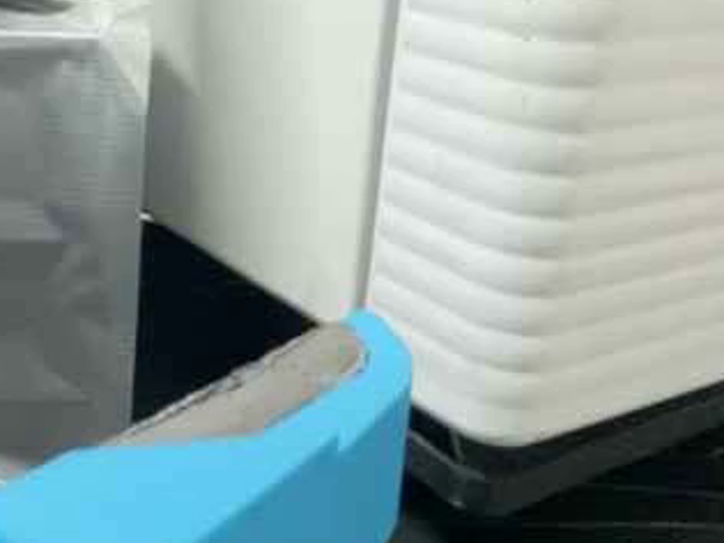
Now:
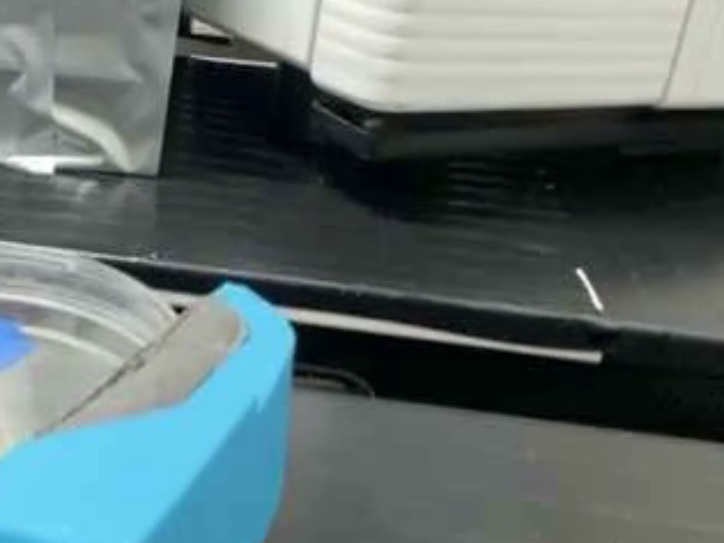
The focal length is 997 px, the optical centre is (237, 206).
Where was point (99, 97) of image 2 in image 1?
[18, 428]
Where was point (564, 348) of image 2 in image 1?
out of view
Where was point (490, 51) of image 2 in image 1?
[665, 323]
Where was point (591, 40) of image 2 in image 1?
out of view
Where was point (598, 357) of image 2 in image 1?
out of view
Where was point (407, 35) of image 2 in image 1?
[542, 331]
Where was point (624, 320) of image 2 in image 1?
out of view
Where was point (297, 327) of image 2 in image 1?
out of view
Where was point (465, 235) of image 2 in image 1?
out of view
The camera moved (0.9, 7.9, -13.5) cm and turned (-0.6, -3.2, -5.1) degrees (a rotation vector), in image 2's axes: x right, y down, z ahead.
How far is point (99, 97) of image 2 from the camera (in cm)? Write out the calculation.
Match in image 1: (18, 428)
Lens distortion: small
Without the rotation = (18, 428) rotated by (0.6, 3.2, 5.1) degrees = (58, 397)
Disparity in y = 397 − 97 = 300 px
Pixels from centre = 397 − 206 = 191 px
Depth = (focal length × move down − pixels from centre × move ahead) / disparity = (997 × 7.9 − 191 × (-13.5)) / 300 = (7876.3 − (-2578.5)) / 300 = 10454.8 / 300 = 34.8 cm
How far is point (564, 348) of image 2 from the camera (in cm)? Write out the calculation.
Match in image 1: out of view, so can't triangulate
Depth by eye ≈ 28.5 cm
